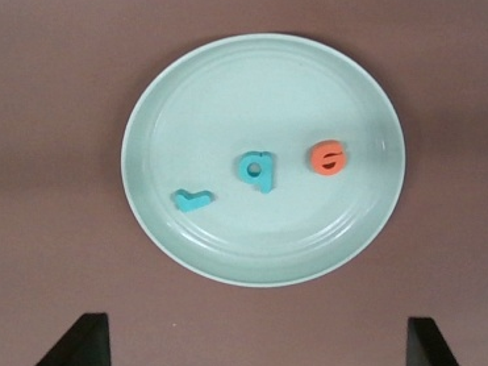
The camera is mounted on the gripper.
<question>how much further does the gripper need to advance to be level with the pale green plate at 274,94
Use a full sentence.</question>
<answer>Along the tool axis, the pale green plate at 274,94 sits beyond the tool tip by 20.5 centimetres.</answer>
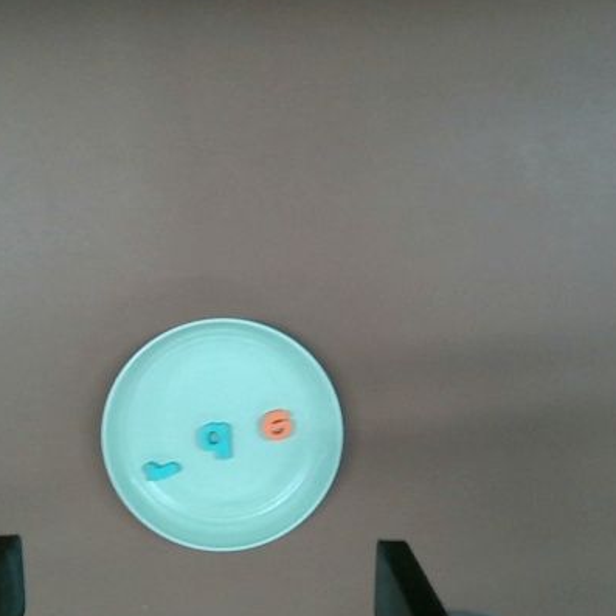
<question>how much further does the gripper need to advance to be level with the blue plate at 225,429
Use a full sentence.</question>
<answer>Along the tool axis, the blue plate at 225,429 sits beyond the tool tip by 34.5 centimetres.</answer>
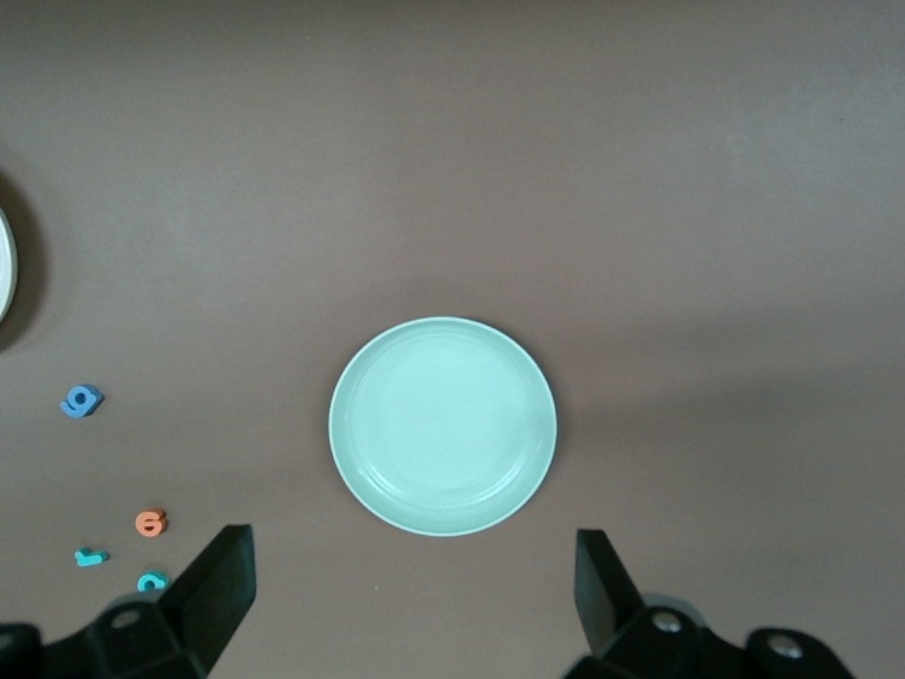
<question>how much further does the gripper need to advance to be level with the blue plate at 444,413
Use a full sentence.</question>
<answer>Along the tool axis, the blue plate at 444,413 sits beyond the tool tip by 33.1 centimetres.</answer>
